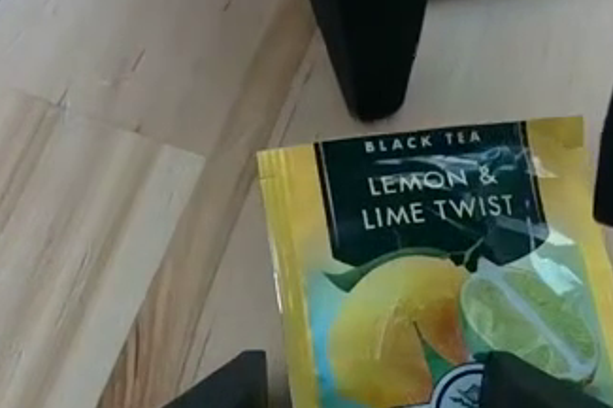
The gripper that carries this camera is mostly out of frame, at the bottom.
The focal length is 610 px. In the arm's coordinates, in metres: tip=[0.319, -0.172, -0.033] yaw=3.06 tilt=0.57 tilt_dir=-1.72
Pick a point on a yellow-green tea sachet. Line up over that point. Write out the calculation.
Yellow-green tea sachet: at (466, 331)
Going straight down, the gripper lands at: (387, 387)
Error right in the image ≈ 0.013 m
Error up in the image ≈ 0.010 m
Image right, in the arm's axes = (cos(yaw), sin(yaw)) = (cos(3.06), sin(3.06)) = (-0.997, 0.082)
Image up, in the arm's axes = (-sin(yaw), cos(yaw)) = (-0.082, -0.997)
Move = error right * image right + error up * image up = 0.013 * (-0.997, 0.082) + 0.010 * (-0.082, -0.997) = (-0.014, -0.009) m
Goal = tip + move = (0.319, -0.172) + (-0.014, -0.009) = (0.305, -0.181) m
Distance to move = sqrt((-0.014)^2 + (-0.009)^2) = 0.017 m
Lined up to begin with (within 0.02 m)? 0.017 < 0.02, so yes
